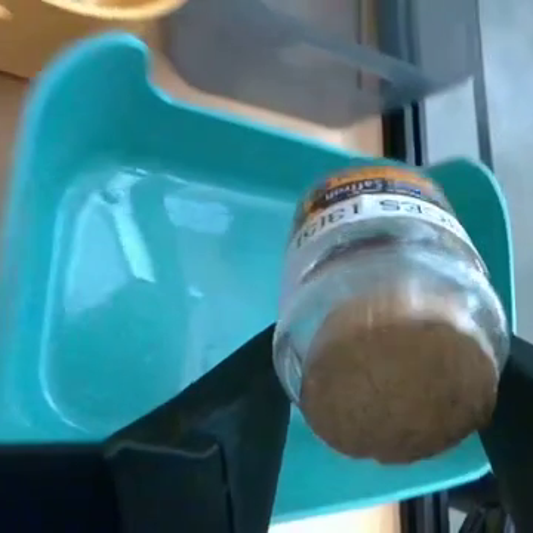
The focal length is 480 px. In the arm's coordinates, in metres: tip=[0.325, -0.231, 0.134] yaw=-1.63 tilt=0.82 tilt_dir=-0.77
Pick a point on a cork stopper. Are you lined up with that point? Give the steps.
Cork stopper: pixel (400, 376)
Spot straight below the gripper: (172, 362)
Gap right in the picture ≈ -0.020 m, ignoring height (the point only appears right of the landing spot because of the viewpoint)
Gap up in the picture ≈ -0.007 m
Picture right, in the arm's axes = (cos(yaw), sin(yaw)) = (cos(-1.63), sin(-1.63)) = (-0.059, -0.998)
Picture up, in the arm's axes = (-sin(yaw), cos(yaw)) = (0.998, -0.059)
Move = gap right * picture right + gap up * picture up = -0.020 * (-0.059, -0.998) + (-0.007) * (0.998, -0.059) = (-0.006, 0.020) m
Target = tip + move = (0.325, -0.231) + (-0.006, 0.020) = (0.319, -0.211) m
Length of the move = sqrt((-0.006)^2 + 0.020^2) = 0.021 m
Lined up (within 0.02 m)? 0.021 >= 0.02, so no
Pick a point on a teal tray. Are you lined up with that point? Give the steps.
Teal tray: pixel (159, 184)
Spot straight below the gripper: (172, 362)
Gap right in the picture ≈ -0.013 m
Gap up in the picture ≈ 0.082 m
Picture right, in the arm's axes = (cos(yaw), sin(yaw)) = (cos(-1.63), sin(-1.63)) = (-0.059, -0.998)
Picture up, in the arm's axes = (-sin(yaw), cos(yaw)) = (0.998, -0.059)
Move = gap right * picture right + gap up * picture up = -0.013 * (-0.059, -0.998) + 0.082 * (0.998, -0.059) = (0.083, 0.008) m
Target = tip + move = (0.325, -0.231) + (0.083, 0.008) = (0.408, -0.223) m
Length of the move = sqrt(0.083^2 + 0.008^2) = 0.083 m
Lined up (within 0.02 m)? 0.083 >= 0.02, so no
